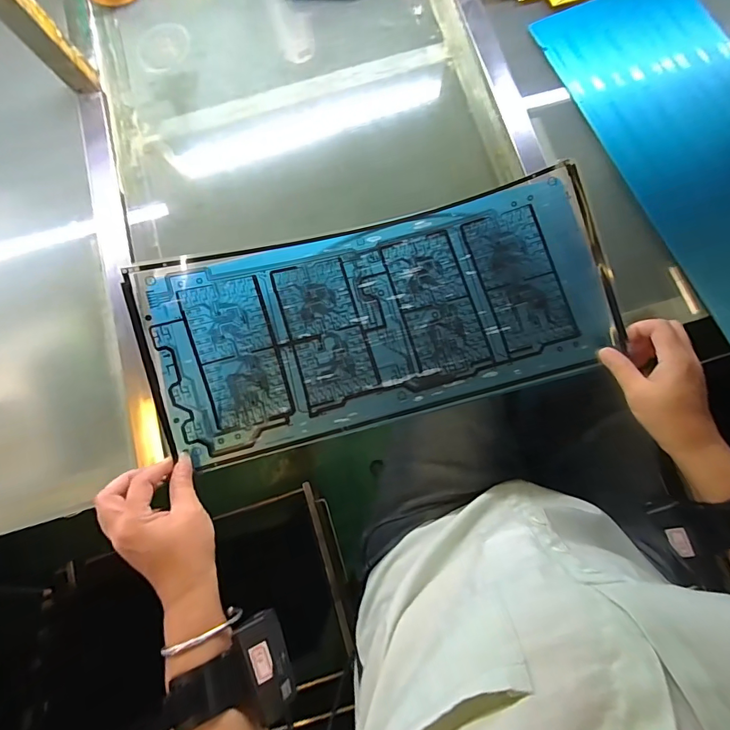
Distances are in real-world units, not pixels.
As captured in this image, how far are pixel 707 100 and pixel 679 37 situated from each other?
0.09 metres

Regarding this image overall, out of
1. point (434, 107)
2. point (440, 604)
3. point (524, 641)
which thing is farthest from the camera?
point (434, 107)

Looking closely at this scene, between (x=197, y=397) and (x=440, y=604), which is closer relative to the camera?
(x=440, y=604)

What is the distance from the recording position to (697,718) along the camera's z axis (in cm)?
19.8

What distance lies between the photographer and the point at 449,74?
0.47 meters

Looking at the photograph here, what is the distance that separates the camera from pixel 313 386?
45.6cm

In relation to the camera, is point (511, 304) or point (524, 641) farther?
point (511, 304)

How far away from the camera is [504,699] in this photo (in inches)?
8.19

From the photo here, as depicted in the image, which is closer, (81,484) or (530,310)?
(530,310)

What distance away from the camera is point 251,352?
1.500 feet

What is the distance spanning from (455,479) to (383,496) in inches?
3.99

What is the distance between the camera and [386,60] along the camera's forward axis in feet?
1.61

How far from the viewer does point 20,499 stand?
0.53m

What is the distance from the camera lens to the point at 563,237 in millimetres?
426

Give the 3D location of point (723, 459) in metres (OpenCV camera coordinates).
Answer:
(0.319, 0.081, 0.362)

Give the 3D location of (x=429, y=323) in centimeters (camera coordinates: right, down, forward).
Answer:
(7.3, -4.9, 45.3)

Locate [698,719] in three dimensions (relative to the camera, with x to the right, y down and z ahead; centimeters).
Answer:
(15.1, 15.6, 19.7)

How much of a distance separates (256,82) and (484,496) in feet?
1.88

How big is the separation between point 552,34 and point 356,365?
47.8 centimetres

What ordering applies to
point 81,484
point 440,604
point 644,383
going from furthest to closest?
point 81,484, point 644,383, point 440,604

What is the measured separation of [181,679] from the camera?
360 mm

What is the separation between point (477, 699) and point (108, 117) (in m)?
0.67

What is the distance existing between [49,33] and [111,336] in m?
0.33
